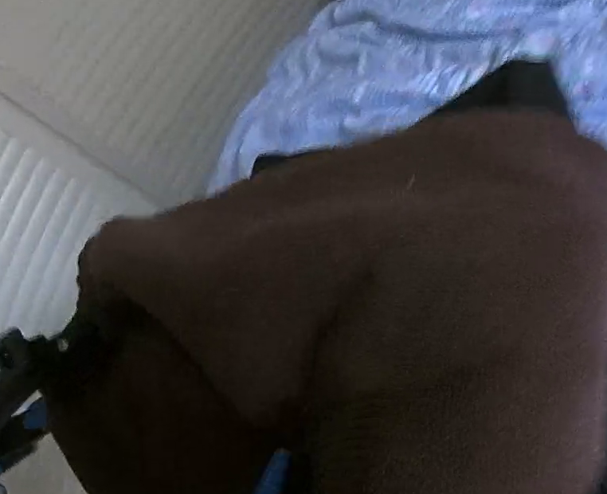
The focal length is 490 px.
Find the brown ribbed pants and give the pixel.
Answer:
[420,371]

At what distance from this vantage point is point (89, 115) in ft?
3.278

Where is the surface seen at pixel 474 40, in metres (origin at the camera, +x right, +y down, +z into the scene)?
(0.153, -0.205, 0.427)

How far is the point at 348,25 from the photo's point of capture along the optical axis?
603mm

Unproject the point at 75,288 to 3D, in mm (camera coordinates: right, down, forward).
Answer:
(-516, 73, 1013)

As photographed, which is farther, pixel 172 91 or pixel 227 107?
pixel 227 107

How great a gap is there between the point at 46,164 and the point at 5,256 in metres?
0.201

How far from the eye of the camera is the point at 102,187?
1.032 metres

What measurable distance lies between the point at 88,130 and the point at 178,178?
0.891 feet

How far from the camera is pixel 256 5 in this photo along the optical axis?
1251mm

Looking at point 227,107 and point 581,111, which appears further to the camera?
point 227,107

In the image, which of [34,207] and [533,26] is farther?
[34,207]

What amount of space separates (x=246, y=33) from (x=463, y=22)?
93.3 cm

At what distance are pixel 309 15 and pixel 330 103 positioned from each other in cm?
102.9

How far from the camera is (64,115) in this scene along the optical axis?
954 mm

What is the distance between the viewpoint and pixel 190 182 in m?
1.216

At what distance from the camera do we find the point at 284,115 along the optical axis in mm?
562

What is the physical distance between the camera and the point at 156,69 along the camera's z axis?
109.6 centimetres
